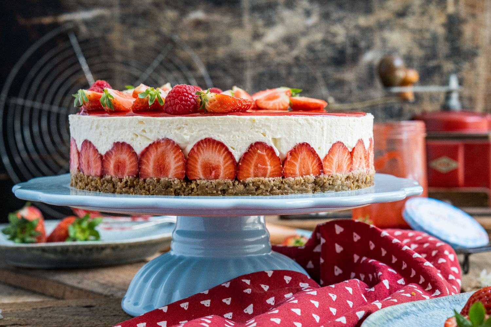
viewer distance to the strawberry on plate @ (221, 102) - 0.568 m
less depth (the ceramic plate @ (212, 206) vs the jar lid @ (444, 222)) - the ceramic plate
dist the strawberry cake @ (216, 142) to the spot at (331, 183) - 0.098 m
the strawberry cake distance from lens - 0.569 m
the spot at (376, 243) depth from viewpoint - 0.615 m
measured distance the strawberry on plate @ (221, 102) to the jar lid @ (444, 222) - 0.265 m
